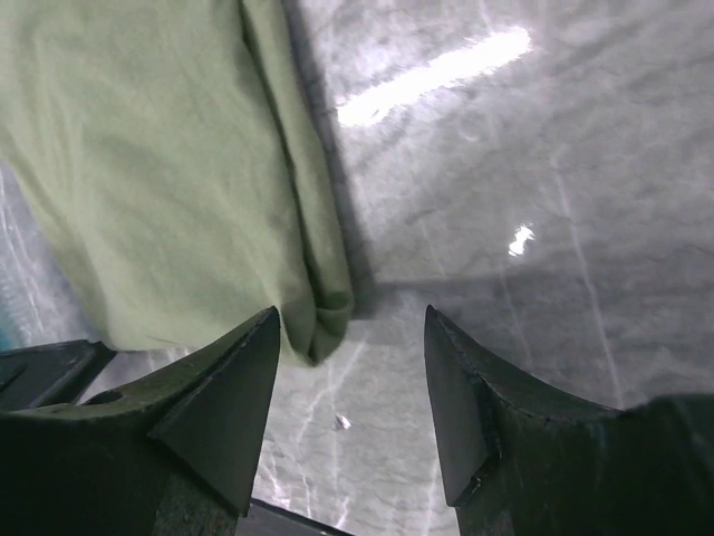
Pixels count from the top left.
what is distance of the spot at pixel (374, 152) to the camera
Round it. 6 in
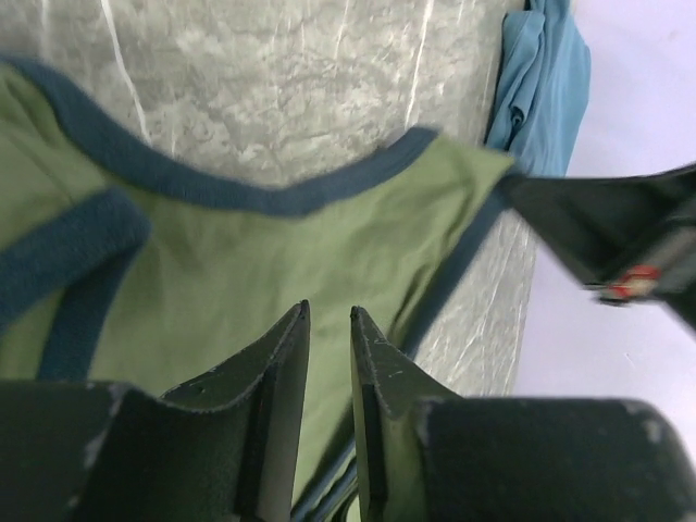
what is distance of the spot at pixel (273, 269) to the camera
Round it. 8 in
